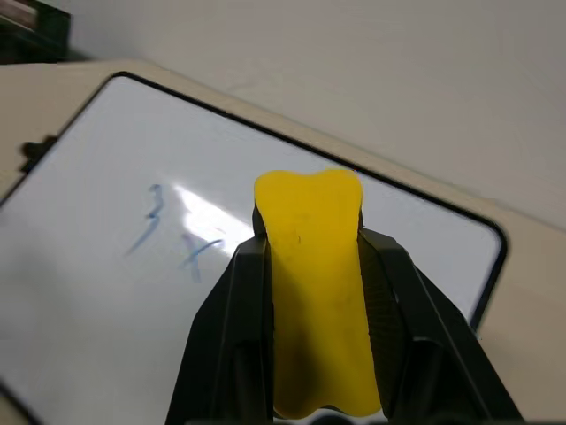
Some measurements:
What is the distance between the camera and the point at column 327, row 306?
~88 mm
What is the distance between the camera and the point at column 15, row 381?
~182 mm
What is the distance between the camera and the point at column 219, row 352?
~60 mm
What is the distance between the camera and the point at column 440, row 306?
~67 mm
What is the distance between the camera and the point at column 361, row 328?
~86 mm
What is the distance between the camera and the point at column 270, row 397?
~69 mm
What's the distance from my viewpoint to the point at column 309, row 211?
~100 mm
